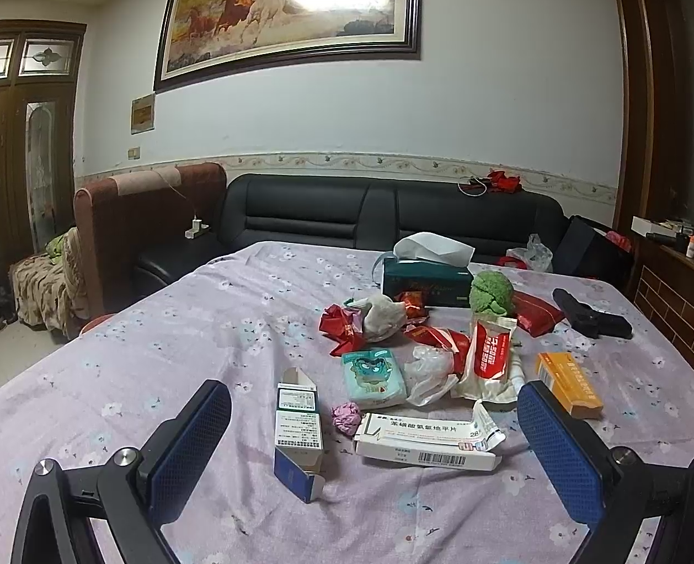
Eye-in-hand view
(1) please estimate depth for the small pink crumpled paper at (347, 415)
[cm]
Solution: 27.1
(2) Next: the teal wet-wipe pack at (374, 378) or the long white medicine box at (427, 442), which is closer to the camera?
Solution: long white medicine box
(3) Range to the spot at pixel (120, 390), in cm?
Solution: 29.3
